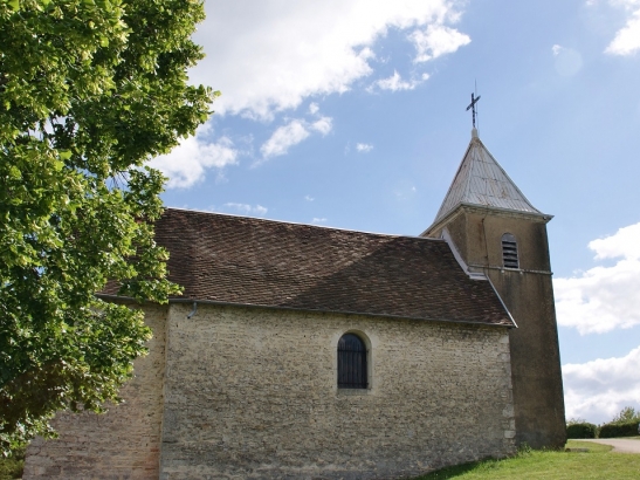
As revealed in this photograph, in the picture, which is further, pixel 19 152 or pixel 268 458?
pixel 268 458

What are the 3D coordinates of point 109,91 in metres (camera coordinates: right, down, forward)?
(-2.77, -1.94, 8.79)

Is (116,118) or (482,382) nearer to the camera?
(116,118)

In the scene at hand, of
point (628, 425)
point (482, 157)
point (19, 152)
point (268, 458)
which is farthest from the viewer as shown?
point (628, 425)

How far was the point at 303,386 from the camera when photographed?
16324 mm

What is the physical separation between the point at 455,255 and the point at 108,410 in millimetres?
11745

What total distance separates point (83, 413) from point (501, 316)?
37.2 feet

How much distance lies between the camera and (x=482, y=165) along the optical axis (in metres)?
24.2

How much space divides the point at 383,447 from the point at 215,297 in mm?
5584

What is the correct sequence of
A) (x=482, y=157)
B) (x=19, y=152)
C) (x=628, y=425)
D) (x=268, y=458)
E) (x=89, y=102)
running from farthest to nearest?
(x=628, y=425) > (x=482, y=157) > (x=268, y=458) > (x=89, y=102) > (x=19, y=152)

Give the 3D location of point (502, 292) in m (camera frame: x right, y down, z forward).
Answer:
(5.73, 1.64, 20.75)

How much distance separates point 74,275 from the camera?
8.88 meters

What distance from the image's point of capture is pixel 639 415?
34.3m

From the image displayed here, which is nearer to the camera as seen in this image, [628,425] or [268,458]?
[268,458]

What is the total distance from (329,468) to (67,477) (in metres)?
5.86

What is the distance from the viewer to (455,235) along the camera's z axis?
72.0 feet

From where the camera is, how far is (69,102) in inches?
318

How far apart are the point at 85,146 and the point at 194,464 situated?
8.35 meters

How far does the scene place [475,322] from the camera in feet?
59.8

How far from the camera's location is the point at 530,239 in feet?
72.0

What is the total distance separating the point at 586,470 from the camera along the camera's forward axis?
1496 cm

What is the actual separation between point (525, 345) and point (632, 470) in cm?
592

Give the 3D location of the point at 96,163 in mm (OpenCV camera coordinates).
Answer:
(-3234, -1109, 9693)
